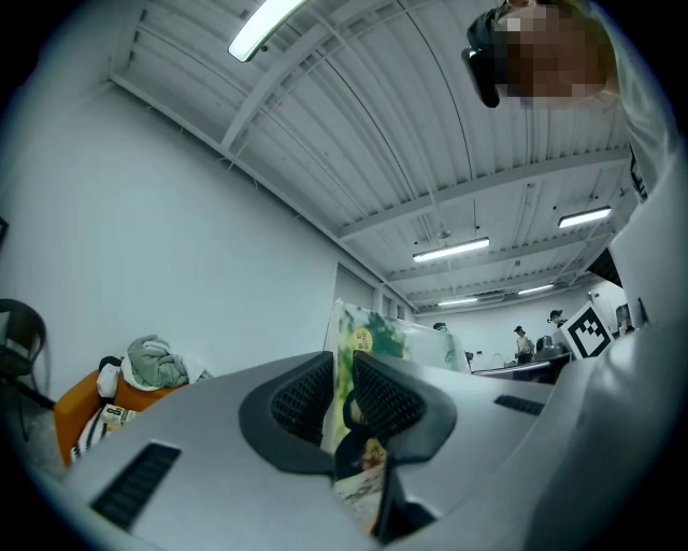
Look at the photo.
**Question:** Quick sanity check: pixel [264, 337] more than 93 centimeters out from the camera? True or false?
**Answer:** True

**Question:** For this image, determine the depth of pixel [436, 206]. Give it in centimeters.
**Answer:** ~165.9 centimeters

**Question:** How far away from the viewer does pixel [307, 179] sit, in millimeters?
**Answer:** ~1827 millimeters

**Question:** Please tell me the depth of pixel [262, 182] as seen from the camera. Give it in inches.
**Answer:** ~65.7 inches

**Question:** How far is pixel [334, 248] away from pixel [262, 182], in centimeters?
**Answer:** ~151.9 centimeters

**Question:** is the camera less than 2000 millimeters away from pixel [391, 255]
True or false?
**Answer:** False

